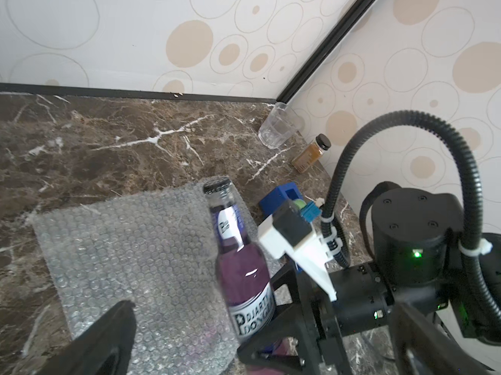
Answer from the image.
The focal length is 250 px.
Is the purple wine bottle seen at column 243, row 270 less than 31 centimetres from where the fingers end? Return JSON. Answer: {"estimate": true}
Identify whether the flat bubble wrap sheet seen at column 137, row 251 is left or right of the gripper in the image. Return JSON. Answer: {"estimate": "left"}
